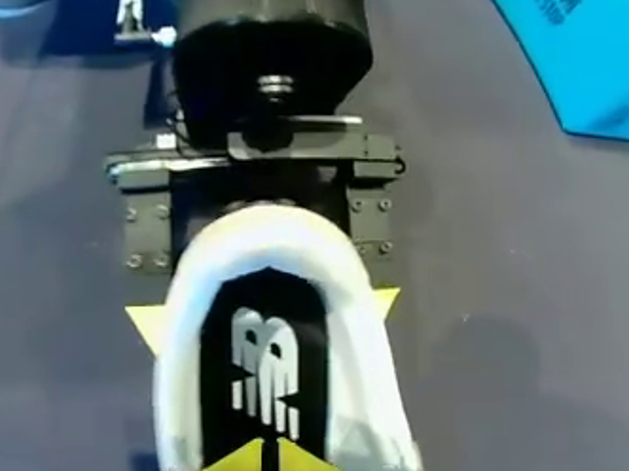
range point [537, 366] to the black insole @ [266, 360] (inches) ... 7.3
camera depth of the black insole @ [266, 360] (inches) ... 6.5
point [179, 224] z-depth (inches) ... 8.6
point [421, 29] to point [192, 104] straight line (inches) ... 9.2
